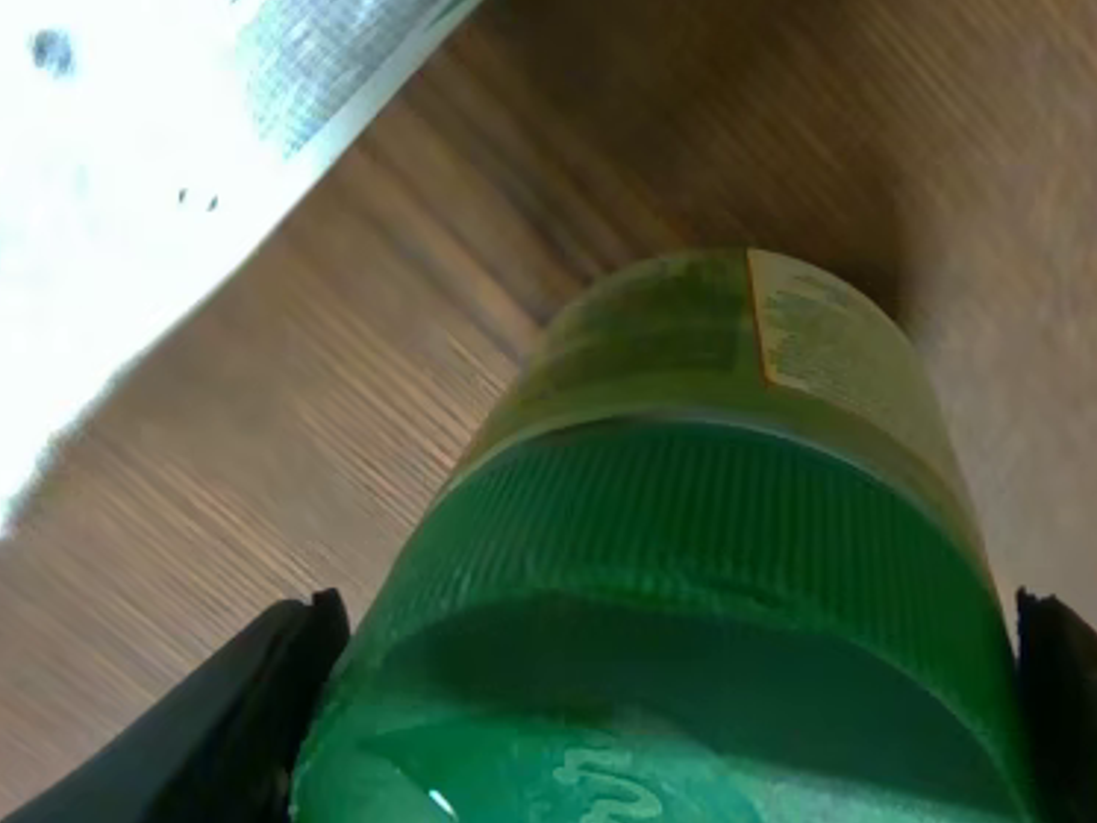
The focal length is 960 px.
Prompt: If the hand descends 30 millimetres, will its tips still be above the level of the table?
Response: Yes

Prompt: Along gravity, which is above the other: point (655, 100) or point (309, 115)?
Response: Point (309, 115) is higher.

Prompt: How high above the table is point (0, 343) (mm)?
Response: It's 29 millimetres up.

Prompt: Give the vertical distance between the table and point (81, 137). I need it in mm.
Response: Its height is 36 millimetres.

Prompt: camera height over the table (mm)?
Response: It's 159 millimetres up.

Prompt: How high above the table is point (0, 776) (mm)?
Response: Its height is 0 millimetres.

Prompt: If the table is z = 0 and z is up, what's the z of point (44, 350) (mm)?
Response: Its height is 28 millimetres.

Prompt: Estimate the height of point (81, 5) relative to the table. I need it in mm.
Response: It's 39 millimetres up.

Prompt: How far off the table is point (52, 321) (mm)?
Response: It's 30 millimetres up.

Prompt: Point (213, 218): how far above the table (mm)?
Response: It's 33 millimetres up.

